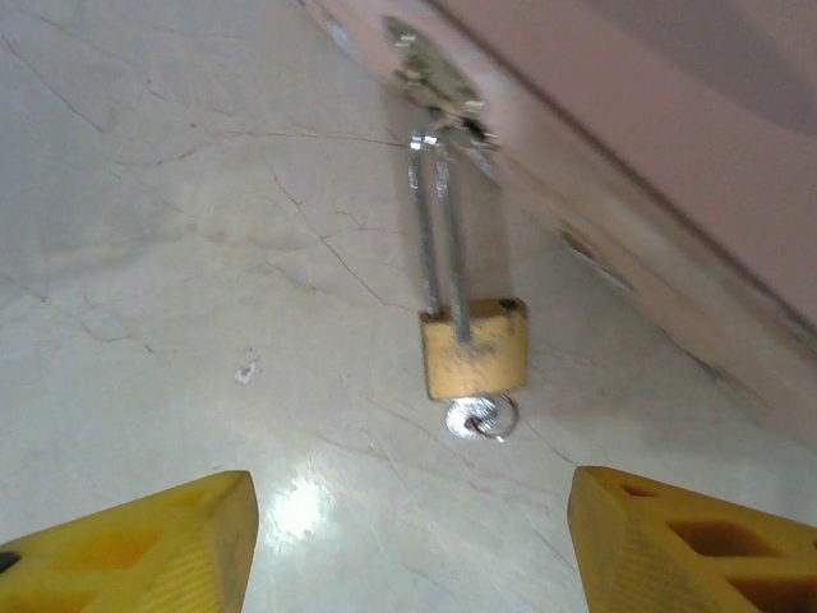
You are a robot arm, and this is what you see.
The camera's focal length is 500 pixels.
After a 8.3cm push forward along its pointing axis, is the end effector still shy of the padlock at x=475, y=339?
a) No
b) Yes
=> a
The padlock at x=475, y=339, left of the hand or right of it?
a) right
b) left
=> a
